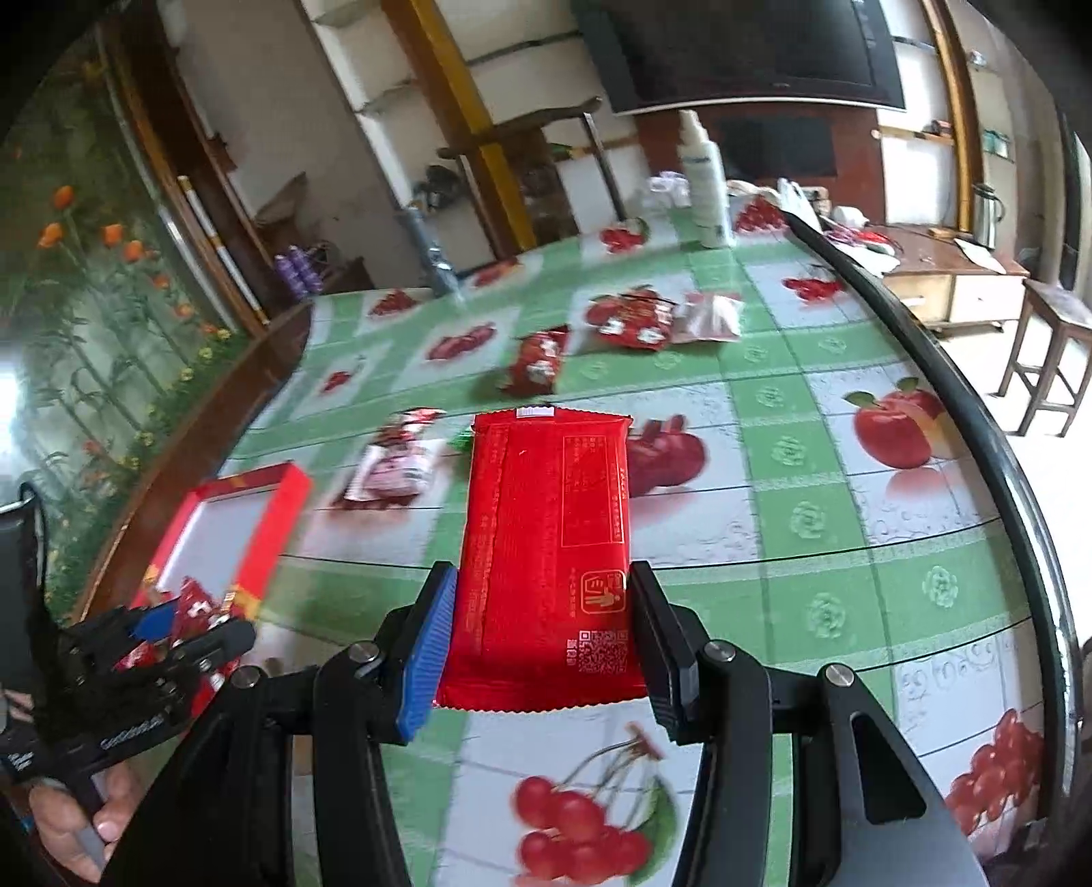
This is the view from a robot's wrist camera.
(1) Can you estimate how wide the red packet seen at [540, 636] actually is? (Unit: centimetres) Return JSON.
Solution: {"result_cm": 4.7}
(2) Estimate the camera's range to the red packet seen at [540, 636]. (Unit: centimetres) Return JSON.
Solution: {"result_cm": 10.3}
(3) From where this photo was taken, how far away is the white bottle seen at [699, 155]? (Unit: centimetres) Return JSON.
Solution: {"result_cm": 34.7}
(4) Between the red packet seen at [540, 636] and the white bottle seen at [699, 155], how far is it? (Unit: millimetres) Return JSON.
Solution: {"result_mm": 485}
